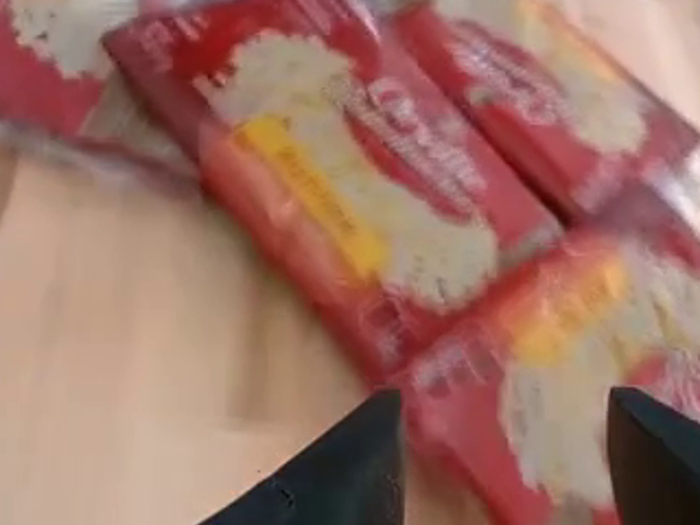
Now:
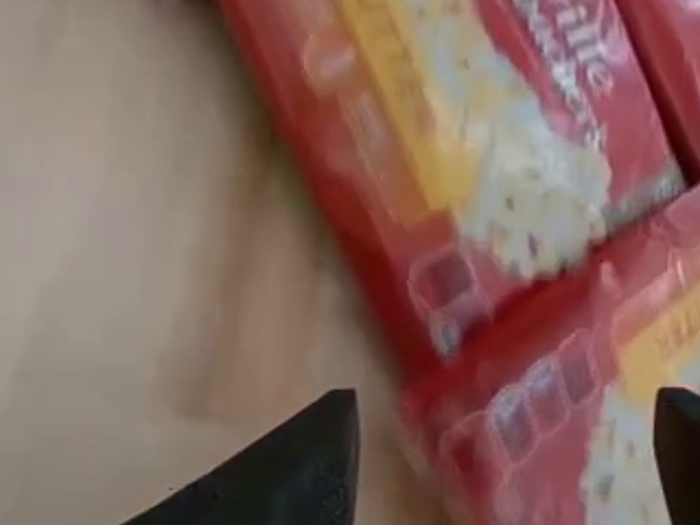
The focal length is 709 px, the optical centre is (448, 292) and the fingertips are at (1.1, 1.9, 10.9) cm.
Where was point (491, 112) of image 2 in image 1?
[392, 215]
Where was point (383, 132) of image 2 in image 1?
[323, 240]
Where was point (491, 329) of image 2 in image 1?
[420, 338]
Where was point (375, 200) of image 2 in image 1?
[328, 279]
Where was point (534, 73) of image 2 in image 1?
[422, 187]
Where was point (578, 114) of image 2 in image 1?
[461, 204]
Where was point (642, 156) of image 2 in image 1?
[520, 218]
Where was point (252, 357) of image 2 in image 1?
[276, 382]
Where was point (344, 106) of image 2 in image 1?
[297, 232]
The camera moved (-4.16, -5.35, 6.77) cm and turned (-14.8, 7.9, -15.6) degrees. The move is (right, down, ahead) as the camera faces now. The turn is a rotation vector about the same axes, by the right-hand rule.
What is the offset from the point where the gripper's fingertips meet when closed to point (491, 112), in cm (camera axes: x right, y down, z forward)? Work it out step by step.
In image 1: (392, 215)
Lens distortion: small
Without the rotation = (392, 215) rotated by (14.8, -7.9, 15.6) degrees = (337, -9)
Disparity in x = 337 − 491 = -154 px
Pixels from centre = 337 − 448 = -111 px
Depth = (focal length × move right − pixels from centre × move ahead) ÷ disparity = (709 × (-4.16) − (-111) × 6.77) ÷ (-154) = (-2949.44 − (-751.47)) ÷ (-154) = -2197.97 ÷ (-154) = 14.3 cm
Right of the camera = (x − centre x) × depth ÷ focal length = (491 − 448) × 14.3 ÷ 709 = 0.9 cm
Down from the camera = (y − centre y) × depth ÷ focal length = (112 − 292) × 14.3 ÷ 709 = -3.6 cm
Offset = (right, down, depth) − fingertips = (0.9, -3.6, 14.3) − (1.1, 1.9, 10.9) = (-0.2, -5.5, 3.4) cm
If I closed now, would that point be between the fingertips? no
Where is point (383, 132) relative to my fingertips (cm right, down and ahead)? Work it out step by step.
In image 1: (323, 240)
Lens distortion: small
Without the rotation = (323, 240) rotated by (14.8, -7.9, 15.6) degrees = (256, -5)
Disparity in y = -5 − 132 = -137 px
Pixels from centre = -5 − 292 = -297 px
Depth = (focal length × move down − pixels from centre × move ahead) ÷ disparity = (709 × (-5.35) − (-297) × 6.77) ÷ (-137) = (-3793.15 − (-2010.69)) ÷ (-137) = -1782.46 ÷ (-137) = 13.0 cm
Right of the camera = (x − centre x) × depth ÷ focal length = (383 − 448) × 13.0 ÷ 709 = -1.2 cm
Down from the camera = (y − centre y) × depth ÷ focal length = (132 − 292) × 13.0 ÷ 709 = -2.9 cm
Offset = (right, down, depth) − fingertips = (-1.2, -2.9, 13.0) − (1.1, 1.9, 10.9) = (-2.3, -4.8, 2.1) cm
If I closed now, would that point be between the fingertips? no
